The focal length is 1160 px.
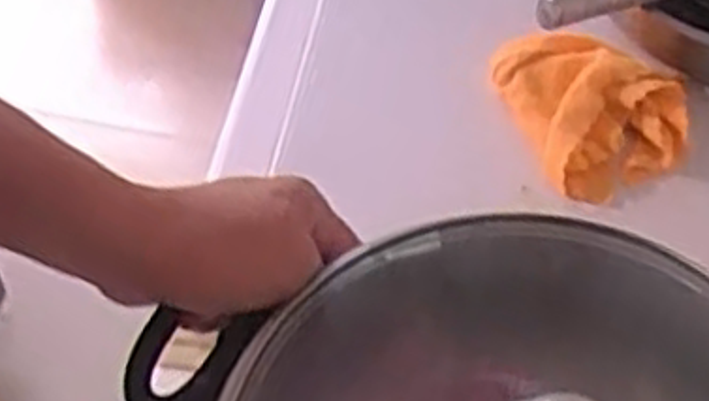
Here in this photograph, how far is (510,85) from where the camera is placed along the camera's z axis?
0.892 metres

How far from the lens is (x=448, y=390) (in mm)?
593

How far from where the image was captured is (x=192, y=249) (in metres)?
0.534

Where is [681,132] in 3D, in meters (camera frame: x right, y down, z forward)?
(0.244, -0.050, 0.848)

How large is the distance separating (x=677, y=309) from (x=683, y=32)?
13.41 inches

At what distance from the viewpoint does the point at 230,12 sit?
2354 millimetres

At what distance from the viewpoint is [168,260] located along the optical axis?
531 millimetres

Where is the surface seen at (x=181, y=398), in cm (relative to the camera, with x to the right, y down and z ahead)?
(-7.9, 9.1, 54.0)

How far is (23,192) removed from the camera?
0.514 m

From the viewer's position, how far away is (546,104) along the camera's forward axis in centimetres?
87.9

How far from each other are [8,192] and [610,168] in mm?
475

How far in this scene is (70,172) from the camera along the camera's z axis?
1.715 feet

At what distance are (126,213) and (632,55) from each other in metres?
0.502

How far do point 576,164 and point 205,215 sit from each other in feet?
1.274

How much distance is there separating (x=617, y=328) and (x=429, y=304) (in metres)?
0.121

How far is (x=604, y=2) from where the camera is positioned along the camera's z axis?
0.804 m

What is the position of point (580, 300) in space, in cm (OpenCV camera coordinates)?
(12.4, 5.5, 63.0)

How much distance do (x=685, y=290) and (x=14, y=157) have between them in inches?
13.14
